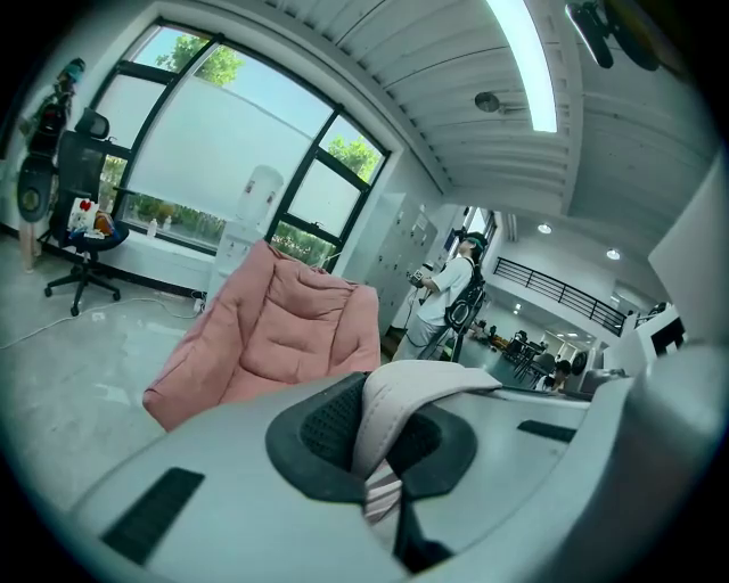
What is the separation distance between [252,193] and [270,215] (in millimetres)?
604

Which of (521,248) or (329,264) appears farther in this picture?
(521,248)

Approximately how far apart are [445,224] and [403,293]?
6.255 ft

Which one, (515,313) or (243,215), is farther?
(515,313)

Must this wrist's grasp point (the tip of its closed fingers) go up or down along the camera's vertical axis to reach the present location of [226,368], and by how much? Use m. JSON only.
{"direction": "down", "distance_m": 0.191}

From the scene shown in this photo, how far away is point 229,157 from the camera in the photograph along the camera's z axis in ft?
3.972

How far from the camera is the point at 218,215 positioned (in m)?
1.402

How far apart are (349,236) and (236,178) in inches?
59.62

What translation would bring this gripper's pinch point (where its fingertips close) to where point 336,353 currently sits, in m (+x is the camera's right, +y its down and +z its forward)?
(-0.120, 0.227, 0.594)

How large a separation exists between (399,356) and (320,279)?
1.034 m

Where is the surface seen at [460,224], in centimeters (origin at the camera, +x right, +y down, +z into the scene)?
(225.3, -145.6, 355.1)

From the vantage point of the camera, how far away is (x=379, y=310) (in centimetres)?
224.7

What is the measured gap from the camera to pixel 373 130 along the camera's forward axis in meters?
1.803

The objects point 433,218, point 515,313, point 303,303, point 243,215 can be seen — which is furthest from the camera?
point 515,313

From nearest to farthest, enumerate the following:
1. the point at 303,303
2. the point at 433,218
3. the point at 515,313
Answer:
the point at 303,303 < the point at 433,218 < the point at 515,313

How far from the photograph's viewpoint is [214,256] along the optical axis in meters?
1.497

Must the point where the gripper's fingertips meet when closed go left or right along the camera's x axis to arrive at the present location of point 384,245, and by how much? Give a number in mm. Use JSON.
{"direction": "right", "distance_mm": 227}

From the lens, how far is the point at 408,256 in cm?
215.7

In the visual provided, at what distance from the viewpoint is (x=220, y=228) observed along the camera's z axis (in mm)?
1474

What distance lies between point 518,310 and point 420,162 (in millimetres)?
6014

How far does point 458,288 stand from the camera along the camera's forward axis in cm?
118.1

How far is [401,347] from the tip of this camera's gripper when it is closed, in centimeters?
142.6

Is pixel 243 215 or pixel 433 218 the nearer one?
pixel 243 215

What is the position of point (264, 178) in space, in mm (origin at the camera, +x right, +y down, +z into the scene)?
(-762, -855, 1106)

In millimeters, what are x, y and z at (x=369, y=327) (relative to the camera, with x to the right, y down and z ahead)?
(29, 171, 737)

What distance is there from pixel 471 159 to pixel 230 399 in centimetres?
323.3

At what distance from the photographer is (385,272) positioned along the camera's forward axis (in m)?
2.028
